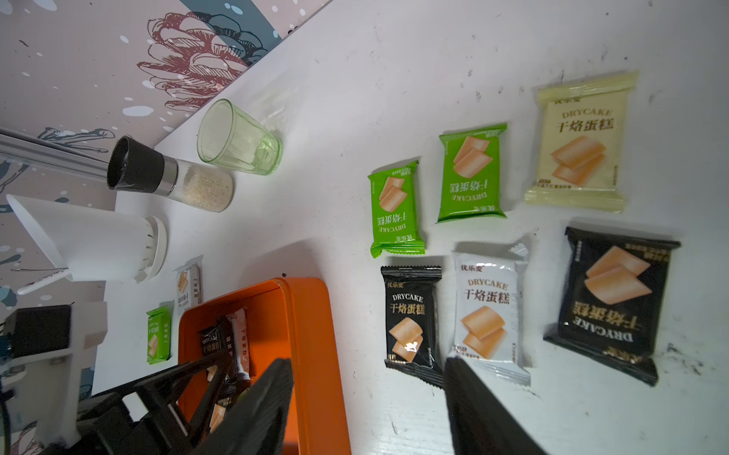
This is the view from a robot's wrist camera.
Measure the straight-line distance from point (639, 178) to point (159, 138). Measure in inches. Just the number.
31.9
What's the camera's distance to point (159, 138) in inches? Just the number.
23.7
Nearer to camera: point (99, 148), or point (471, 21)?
point (471, 21)
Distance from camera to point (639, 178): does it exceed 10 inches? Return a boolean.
false
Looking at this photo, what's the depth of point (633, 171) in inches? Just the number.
6.7
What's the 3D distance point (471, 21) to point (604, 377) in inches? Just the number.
11.5
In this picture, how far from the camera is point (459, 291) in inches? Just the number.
7.8
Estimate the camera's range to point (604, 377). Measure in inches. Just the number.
6.4
